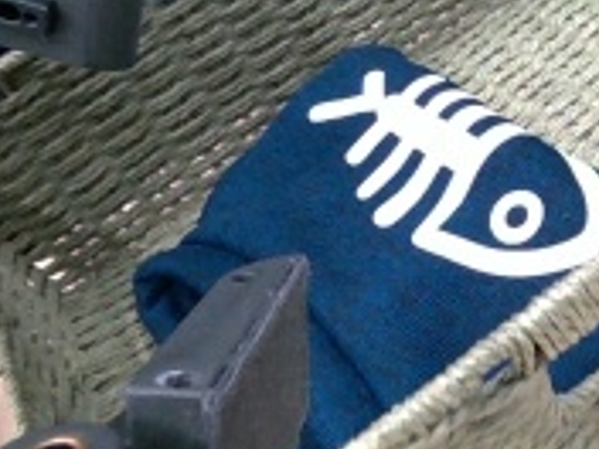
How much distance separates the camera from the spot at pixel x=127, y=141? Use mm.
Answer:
Approx. 383mm.
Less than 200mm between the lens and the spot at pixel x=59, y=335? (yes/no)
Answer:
No.
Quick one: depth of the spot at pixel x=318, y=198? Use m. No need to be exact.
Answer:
Approx. 0.32m.
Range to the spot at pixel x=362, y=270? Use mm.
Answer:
Approx. 281mm.
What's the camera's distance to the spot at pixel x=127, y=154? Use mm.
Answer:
Approx. 387mm.
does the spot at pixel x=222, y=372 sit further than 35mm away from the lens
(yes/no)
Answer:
Yes.
